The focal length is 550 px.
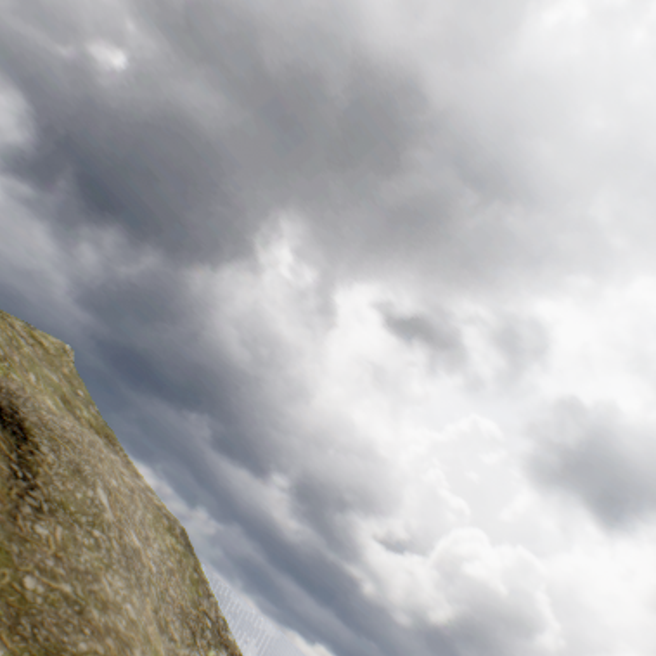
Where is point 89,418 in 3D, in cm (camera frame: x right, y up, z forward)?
(-2388, -850, 6044)

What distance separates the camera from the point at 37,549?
92.5 feet

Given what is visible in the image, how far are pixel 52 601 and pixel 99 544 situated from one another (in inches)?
289

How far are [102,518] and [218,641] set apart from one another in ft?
58.6

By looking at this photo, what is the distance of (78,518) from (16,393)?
10740mm

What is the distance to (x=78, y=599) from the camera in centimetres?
2758

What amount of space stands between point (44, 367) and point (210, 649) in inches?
1204

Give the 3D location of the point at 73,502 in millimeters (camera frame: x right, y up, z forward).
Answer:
(-14161, -9517, 34332)

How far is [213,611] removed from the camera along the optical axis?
4922cm

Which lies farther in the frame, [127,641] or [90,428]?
[90,428]

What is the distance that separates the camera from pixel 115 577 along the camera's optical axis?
32.6m

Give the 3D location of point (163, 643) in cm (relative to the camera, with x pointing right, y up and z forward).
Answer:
(-970, -1877, 3740)

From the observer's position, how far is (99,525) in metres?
34.8

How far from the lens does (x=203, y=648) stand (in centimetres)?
4415

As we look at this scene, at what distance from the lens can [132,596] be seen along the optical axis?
3456cm

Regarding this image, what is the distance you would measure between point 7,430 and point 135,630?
13422mm

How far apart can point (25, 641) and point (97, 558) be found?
29.6 ft

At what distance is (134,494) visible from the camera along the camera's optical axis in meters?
47.4

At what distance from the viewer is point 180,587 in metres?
46.2
